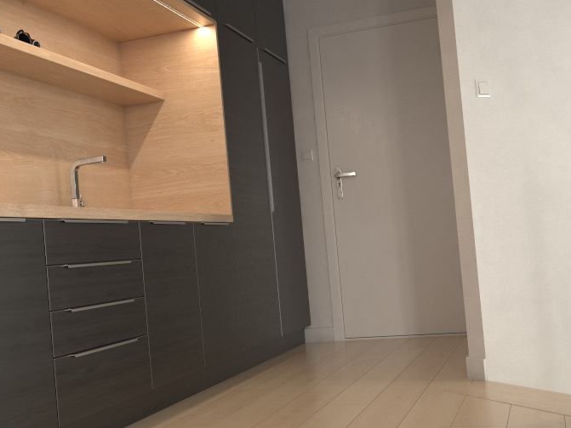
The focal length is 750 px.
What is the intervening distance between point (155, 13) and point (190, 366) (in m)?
1.76

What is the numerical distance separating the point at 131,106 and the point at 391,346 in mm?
2078

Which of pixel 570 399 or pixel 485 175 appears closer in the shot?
pixel 570 399

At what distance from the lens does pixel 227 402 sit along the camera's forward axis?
10.7ft

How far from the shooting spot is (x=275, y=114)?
4853mm

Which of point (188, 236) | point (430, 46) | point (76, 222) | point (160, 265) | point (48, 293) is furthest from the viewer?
point (430, 46)

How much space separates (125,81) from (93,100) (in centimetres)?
28

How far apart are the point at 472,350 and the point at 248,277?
1357 mm

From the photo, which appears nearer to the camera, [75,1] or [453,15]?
[453,15]

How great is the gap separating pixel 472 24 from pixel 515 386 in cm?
157

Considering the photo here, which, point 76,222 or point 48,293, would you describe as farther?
point 76,222

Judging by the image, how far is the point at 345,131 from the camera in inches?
200

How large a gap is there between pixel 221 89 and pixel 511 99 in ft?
4.98

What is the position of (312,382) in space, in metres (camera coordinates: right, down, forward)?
(0.13, 0.80, 3.55)

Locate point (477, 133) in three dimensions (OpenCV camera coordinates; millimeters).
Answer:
(841, -353, 3300)

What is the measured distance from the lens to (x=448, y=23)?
3.33 m

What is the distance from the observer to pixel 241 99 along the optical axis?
170 inches

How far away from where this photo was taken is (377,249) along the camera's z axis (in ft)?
16.4

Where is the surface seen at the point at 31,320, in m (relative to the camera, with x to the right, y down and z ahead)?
(-0.81, 0.34, 2.39)

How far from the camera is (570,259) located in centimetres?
348

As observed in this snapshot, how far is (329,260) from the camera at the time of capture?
510 cm

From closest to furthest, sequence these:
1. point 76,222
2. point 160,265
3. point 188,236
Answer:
1. point 76,222
2. point 160,265
3. point 188,236

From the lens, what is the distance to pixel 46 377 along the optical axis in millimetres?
2435
